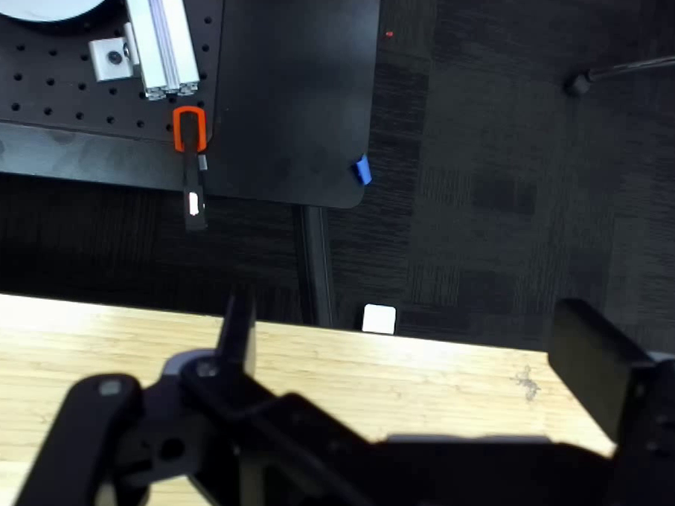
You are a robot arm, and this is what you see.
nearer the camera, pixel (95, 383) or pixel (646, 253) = pixel (95, 383)
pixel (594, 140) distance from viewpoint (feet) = 5
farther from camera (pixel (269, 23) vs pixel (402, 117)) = pixel (402, 117)
